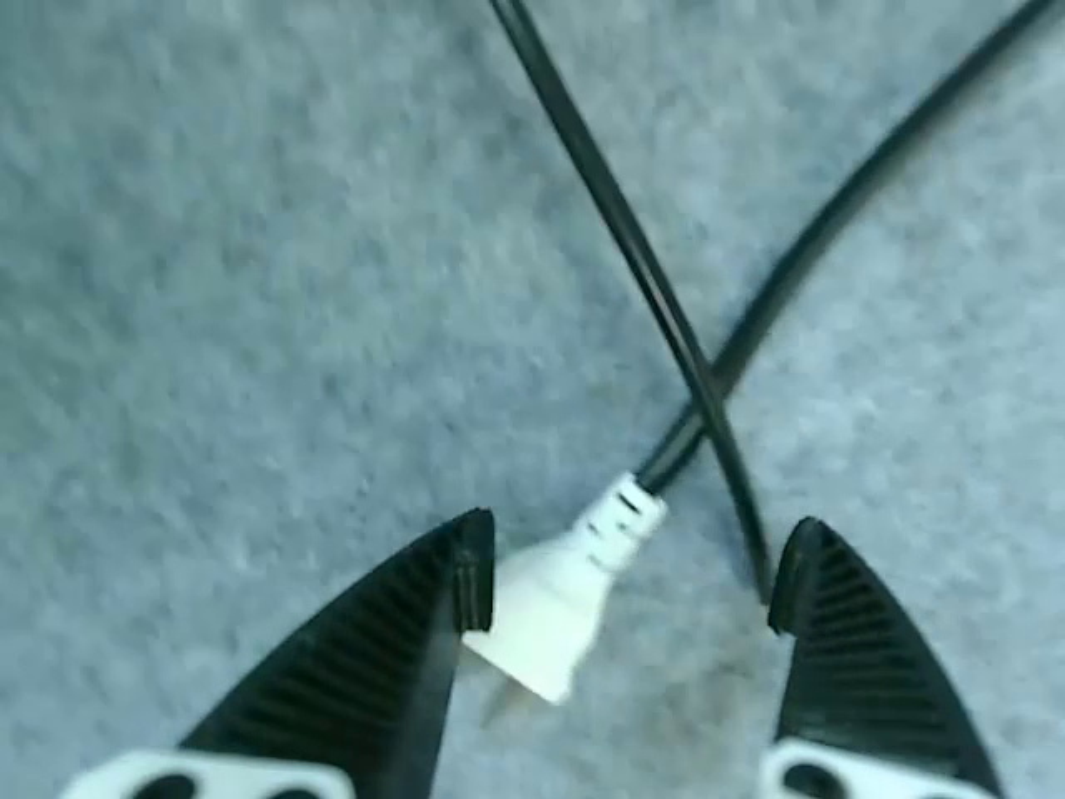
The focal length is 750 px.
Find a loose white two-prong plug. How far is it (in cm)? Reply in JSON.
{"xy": [549, 625], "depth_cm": 12.1}
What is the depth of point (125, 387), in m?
0.120
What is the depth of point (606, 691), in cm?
13.9
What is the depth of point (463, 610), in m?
0.113
